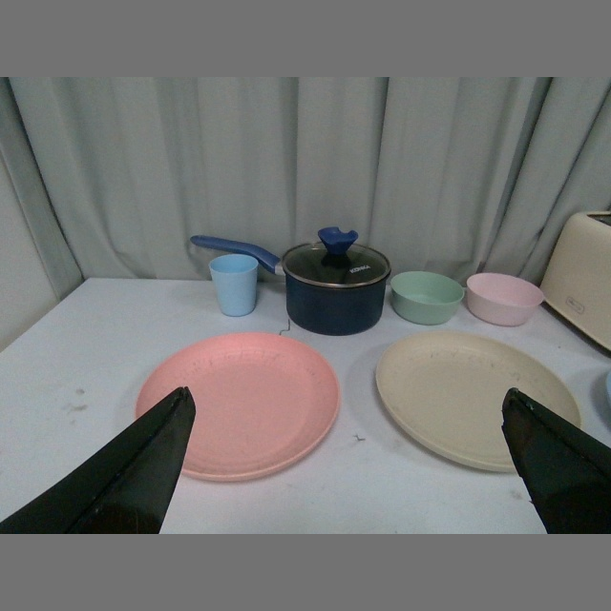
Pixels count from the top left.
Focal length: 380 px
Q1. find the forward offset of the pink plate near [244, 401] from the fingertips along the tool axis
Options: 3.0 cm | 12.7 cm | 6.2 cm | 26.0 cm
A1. 26.0 cm

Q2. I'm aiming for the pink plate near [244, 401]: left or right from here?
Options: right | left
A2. left

